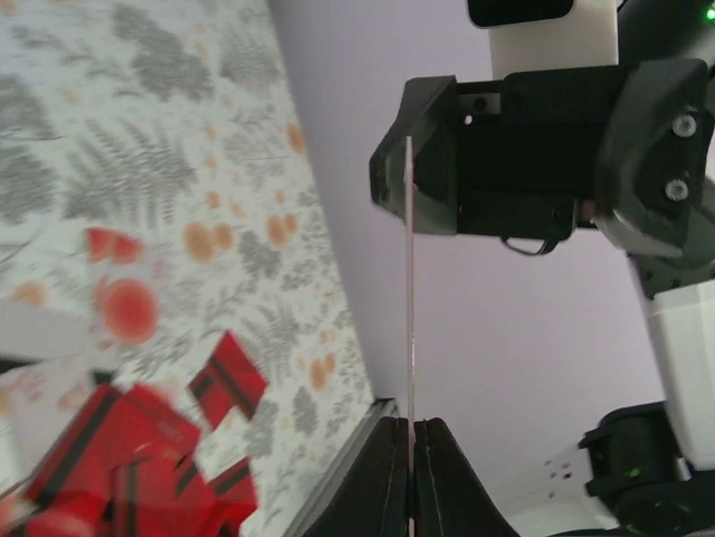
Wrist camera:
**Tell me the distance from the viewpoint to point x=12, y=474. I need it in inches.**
roughly 12.0 inches

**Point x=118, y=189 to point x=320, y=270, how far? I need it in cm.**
roughly 33.7 centimeters

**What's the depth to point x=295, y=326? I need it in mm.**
roughly 623 millimeters

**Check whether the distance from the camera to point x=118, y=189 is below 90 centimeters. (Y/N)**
Y

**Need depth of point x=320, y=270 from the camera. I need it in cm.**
roughly 71.3 centimeters

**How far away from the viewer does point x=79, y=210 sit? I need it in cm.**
roughly 37.8 centimeters

